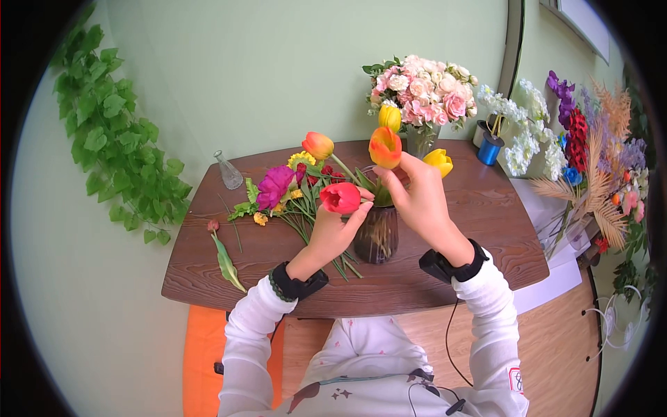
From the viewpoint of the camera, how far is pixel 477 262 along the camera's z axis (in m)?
0.23

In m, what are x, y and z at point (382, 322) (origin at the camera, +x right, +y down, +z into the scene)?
(0.125, 0.287, 0.531)

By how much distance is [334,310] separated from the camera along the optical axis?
0.43 meters

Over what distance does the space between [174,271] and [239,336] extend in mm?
433

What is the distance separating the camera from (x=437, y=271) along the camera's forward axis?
28.1 centimetres

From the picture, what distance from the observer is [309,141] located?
287mm

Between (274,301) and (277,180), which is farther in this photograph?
(277,180)

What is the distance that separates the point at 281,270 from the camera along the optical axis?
0.31 metres

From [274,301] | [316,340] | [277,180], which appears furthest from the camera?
[316,340]

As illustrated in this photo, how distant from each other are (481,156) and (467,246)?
0.60 m

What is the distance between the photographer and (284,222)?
0.57 m

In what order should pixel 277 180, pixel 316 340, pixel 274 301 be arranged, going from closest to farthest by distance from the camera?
pixel 274 301 < pixel 277 180 < pixel 316 340

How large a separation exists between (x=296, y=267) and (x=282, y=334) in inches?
37.95

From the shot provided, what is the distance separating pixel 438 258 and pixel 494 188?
1.579 feet

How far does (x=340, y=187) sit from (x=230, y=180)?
585 millimetres

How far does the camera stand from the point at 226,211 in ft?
2.04

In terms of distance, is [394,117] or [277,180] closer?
[394,117]

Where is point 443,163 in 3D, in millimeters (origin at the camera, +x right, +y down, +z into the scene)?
(141, -74, 252)

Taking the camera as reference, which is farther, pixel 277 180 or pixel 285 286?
pixel 277 180

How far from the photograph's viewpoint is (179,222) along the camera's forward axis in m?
0.68

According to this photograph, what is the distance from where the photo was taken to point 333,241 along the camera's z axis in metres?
0.29

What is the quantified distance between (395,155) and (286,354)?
1162 millimetres

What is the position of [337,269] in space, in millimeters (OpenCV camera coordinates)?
(1, 114, 471)
